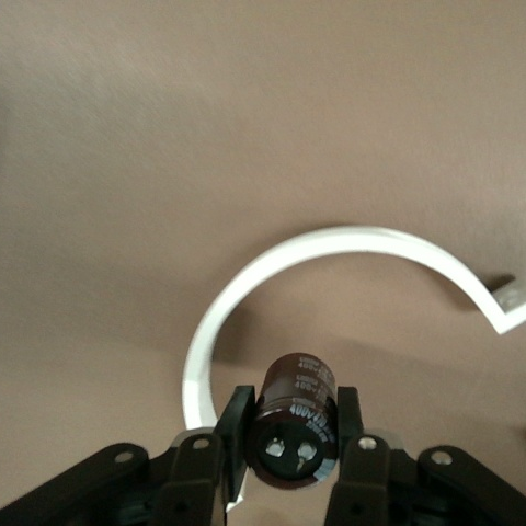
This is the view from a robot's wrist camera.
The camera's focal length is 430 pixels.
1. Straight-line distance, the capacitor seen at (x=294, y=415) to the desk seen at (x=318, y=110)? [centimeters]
Around 13.1 cm.
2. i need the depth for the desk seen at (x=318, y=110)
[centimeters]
I'd say 19.1 cm.
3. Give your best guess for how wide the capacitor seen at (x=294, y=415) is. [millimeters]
Around 27 mm across.
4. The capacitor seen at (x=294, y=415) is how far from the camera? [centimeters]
Around 13.3 cm.
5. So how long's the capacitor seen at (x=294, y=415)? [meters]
0.048 m end to end.
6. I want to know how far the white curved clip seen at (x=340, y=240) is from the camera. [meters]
About 0.184 m.
